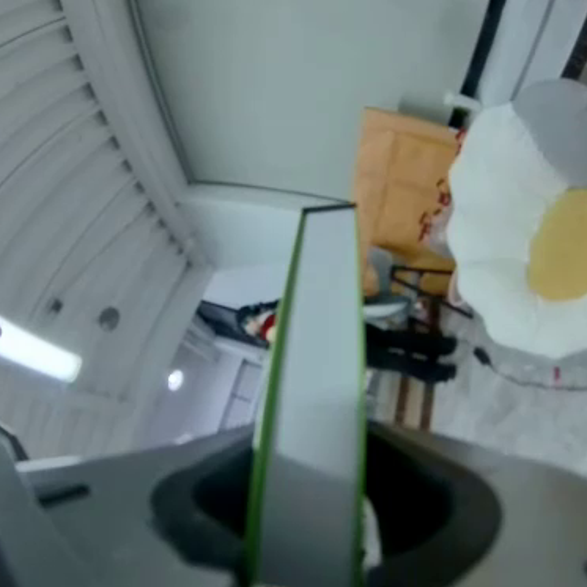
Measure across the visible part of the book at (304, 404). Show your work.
Actual size ≈ 3.7 cm
Edges: (264, 404), (363, 405)
Apparent size = √((363 - 264)² + (405 - 404)²) = 99 px
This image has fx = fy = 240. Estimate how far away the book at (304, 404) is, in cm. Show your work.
Distance = focal length · actual size / apparent size = 240 · 3.7 / 99 = 9.0 cm
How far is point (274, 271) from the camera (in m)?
2.666
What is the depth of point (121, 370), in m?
1.967
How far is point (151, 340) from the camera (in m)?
2.336
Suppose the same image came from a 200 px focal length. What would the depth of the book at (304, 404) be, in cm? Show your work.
Distance = focal length · actual size / apparent size = 200 · 3.7 / 99 = 7.5 cm
